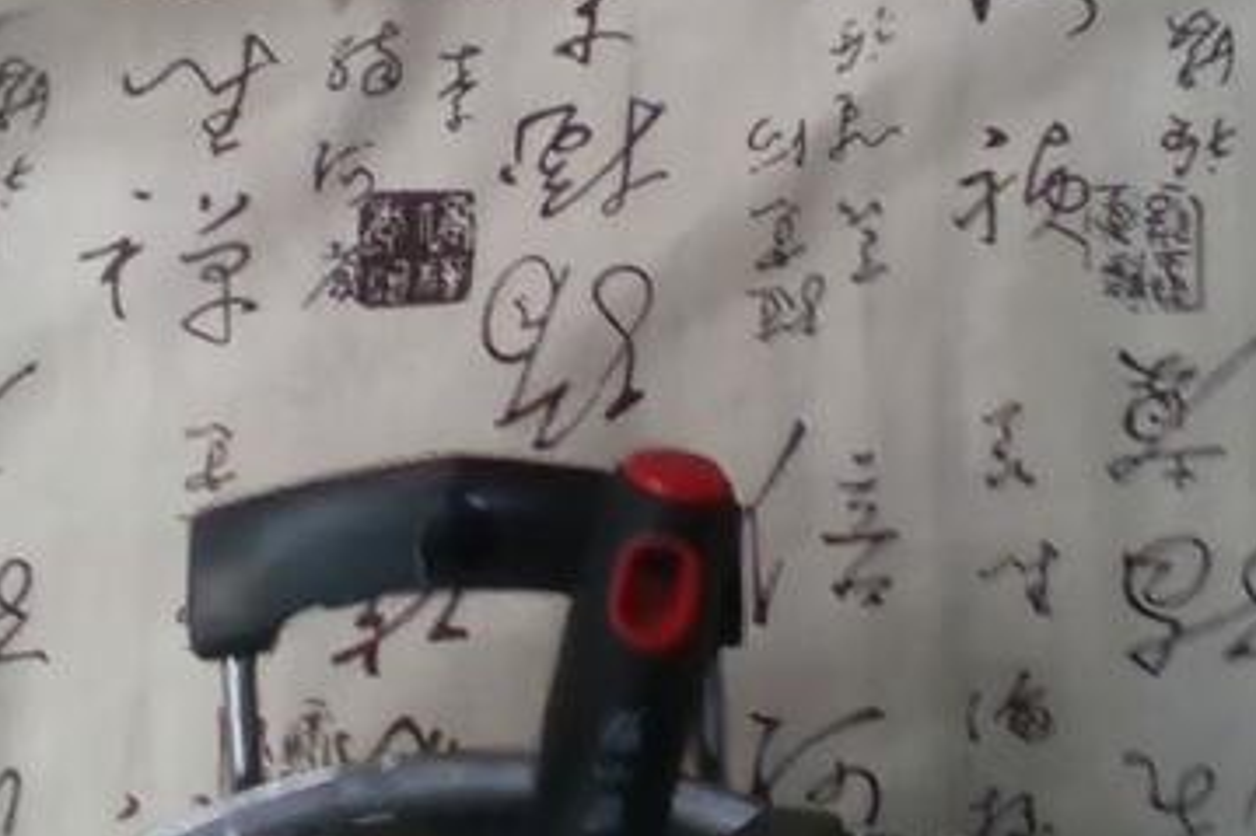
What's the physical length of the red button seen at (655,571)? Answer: approximately 2.0 centimetres
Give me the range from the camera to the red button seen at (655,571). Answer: approximately 25.4 centimetres
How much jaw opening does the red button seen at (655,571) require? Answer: approximately 1.4 centimetres
